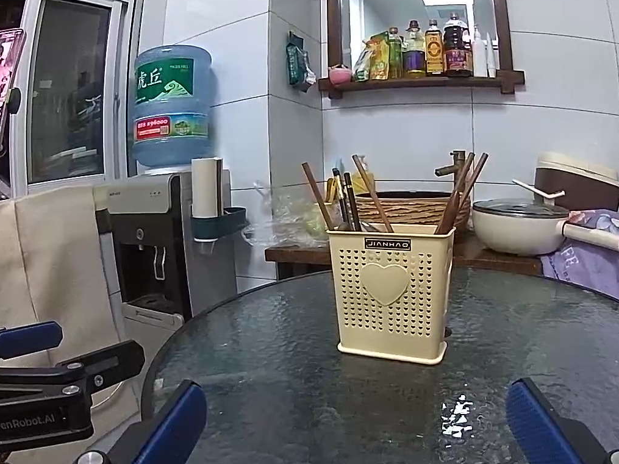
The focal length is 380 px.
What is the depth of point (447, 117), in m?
1.285
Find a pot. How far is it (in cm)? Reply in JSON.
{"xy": [520, 227], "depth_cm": 88.5}
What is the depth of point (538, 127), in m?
1.183
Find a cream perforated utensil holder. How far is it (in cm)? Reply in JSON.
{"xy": [393, 294], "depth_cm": 42.8}
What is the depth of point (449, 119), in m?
1.286
